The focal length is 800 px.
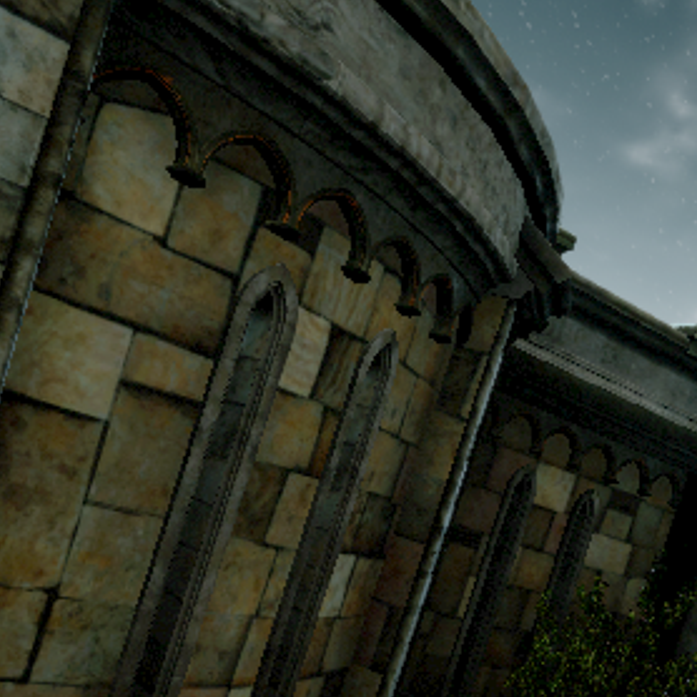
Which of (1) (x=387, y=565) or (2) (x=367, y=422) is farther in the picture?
(1) (x=387, y=565)

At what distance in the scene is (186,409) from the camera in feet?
13.2

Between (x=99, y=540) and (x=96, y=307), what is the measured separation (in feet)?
3.61

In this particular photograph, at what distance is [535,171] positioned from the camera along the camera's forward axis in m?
5.65

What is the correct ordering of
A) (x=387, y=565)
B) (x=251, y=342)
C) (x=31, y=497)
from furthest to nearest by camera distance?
(x=387, y=565) → (x=251, y=342) → (x=31, y=497)

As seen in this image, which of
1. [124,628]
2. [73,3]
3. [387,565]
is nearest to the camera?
[73,3]

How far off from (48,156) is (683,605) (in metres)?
8.04

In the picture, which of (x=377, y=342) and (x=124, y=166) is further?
(x=377, y=342)

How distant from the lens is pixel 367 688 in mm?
5610

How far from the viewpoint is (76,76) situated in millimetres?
3355

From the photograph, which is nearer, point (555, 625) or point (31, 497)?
point (31, 497)

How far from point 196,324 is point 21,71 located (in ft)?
4.21

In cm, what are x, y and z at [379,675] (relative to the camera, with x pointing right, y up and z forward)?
(23, -243, 561)

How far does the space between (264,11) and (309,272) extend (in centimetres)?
124

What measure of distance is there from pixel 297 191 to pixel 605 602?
667cm

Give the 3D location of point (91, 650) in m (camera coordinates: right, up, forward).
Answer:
(-1.27, -1.50, 3.78)

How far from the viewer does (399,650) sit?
5622mm

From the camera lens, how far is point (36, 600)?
3.63 metres

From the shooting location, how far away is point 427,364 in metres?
5.71

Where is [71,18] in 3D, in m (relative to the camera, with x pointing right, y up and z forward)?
(-1.06, 1.23, 3.38)

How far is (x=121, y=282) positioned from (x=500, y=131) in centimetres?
254

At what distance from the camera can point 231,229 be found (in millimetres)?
4122

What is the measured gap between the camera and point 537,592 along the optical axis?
8.31 meters
